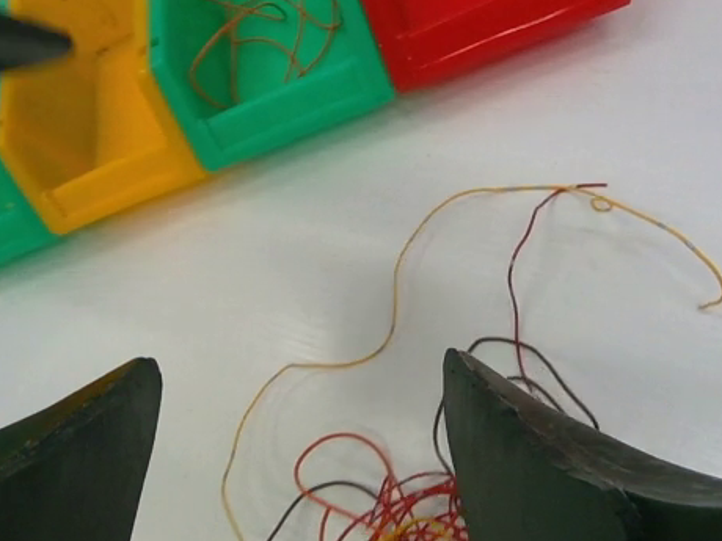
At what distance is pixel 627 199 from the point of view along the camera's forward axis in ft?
0.981

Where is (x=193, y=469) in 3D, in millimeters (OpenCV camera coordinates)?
(-92, 110, 333)

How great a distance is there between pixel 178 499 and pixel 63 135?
0.865ft

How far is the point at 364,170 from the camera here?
360 mm

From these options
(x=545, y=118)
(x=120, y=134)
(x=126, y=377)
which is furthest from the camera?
(x=120, y=134)

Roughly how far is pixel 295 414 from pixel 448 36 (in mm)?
210

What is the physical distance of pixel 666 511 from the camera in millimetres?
55

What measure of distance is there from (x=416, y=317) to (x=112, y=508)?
22.0 cm

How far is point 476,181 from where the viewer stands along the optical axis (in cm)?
33.1

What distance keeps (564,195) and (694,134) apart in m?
0.063

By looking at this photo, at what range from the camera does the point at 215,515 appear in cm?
31.9

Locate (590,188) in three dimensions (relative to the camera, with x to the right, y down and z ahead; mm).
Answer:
(111, -39, 307)

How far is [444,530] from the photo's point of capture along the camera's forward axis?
0.270 m

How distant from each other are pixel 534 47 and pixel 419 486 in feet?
0.785

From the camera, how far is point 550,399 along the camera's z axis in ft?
0.913

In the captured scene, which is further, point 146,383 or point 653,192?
point 653,192

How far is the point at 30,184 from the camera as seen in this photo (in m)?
0.382

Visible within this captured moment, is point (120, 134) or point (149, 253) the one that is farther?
point (120, 134)

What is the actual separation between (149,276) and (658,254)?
290 mm

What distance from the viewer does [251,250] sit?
37.0cm

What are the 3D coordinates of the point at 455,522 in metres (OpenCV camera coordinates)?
(0.041, 0.110, 0.270)

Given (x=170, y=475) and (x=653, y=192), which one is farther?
(x=170, y=475)

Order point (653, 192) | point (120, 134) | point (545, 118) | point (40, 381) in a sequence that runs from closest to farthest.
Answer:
point (653, 192)
point (545, 118)
point (40, 381)
point (120, 134)
